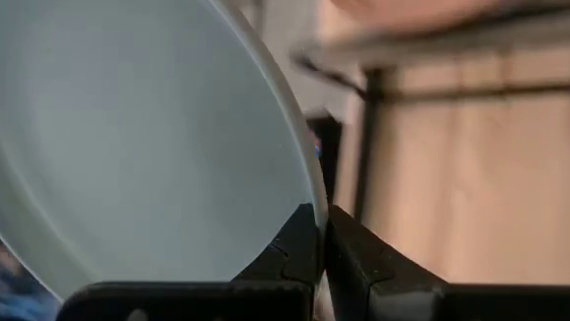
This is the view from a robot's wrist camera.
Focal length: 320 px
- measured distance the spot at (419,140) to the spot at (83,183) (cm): 32.6
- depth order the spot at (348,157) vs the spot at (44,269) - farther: spot at (348,157)
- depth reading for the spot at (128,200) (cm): 15.2
